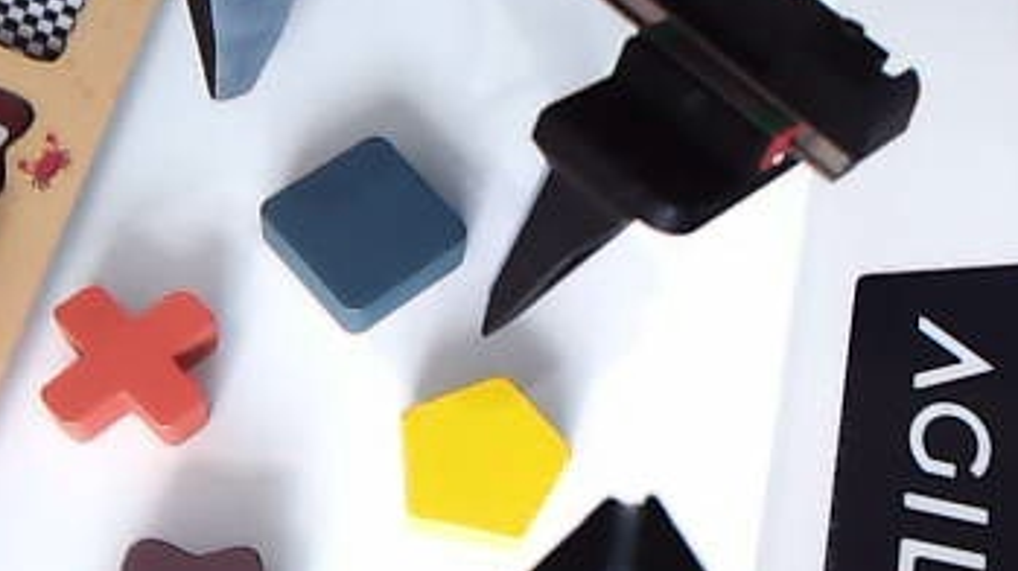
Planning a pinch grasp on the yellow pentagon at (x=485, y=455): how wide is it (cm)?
Around 4.3 cm, I'd say.
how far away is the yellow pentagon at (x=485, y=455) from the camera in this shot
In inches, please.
About 14.3 in from the camera.
